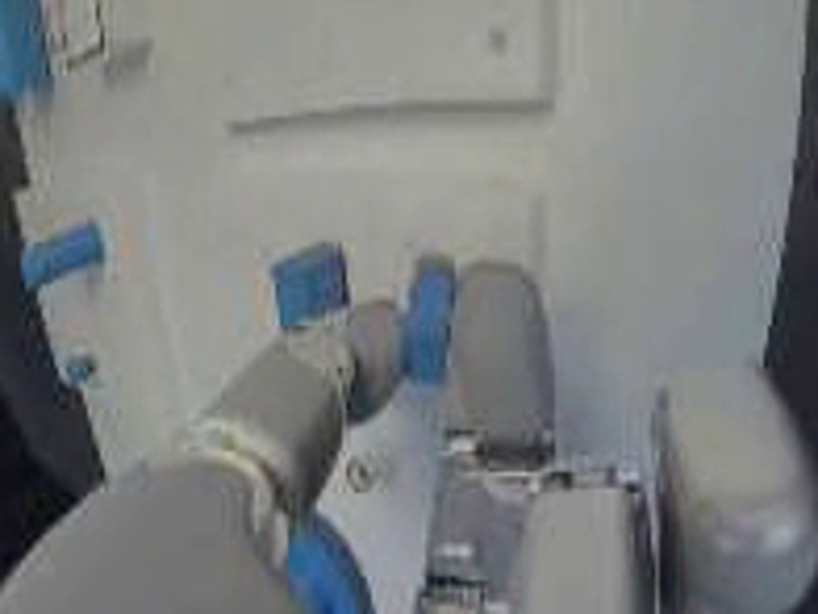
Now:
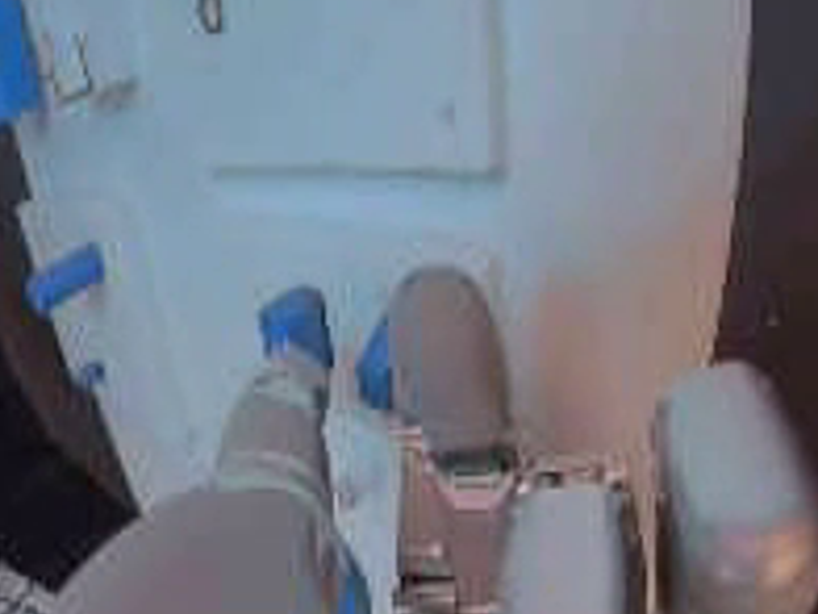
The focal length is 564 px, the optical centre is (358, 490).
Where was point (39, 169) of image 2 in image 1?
[40, 146]
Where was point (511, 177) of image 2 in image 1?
[560, 105]
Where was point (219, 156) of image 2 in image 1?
[237, 108]
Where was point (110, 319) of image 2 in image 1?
[106, 305]
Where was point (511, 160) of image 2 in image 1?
[561, 85]
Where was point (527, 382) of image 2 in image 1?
[573, 339]
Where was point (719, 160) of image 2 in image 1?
[782, 89]
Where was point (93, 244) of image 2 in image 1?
[94, 220]
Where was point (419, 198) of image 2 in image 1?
[459, 137]
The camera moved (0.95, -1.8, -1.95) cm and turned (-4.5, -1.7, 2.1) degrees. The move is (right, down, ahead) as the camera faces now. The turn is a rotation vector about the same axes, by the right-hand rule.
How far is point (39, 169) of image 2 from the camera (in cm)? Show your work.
Match in image 1: (40, 146)
Lens distortion: too large to triangulate
Depth by eye ≈ 27.3 cm
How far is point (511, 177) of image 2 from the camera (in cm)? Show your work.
Match in image 1: (560, 105)
Lens distortion: too large to triangulate
Depth by eye ≈ 12.0 cm
